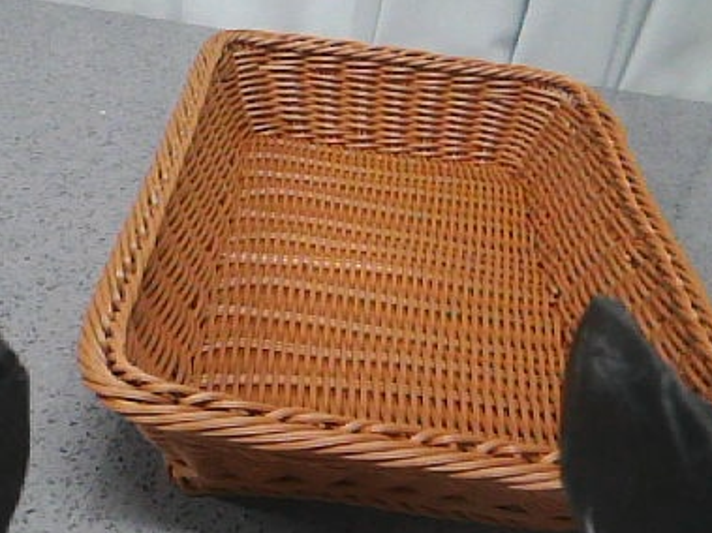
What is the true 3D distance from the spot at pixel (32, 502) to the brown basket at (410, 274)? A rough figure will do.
about 214 millimetres
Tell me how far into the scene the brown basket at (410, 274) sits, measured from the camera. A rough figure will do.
about 469 millimetres
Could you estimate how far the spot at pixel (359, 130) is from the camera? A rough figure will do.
about 575 millimetres
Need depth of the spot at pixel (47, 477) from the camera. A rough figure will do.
about 340 millimetres
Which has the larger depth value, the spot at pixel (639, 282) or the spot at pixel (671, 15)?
the spot at pixel (671, 15)
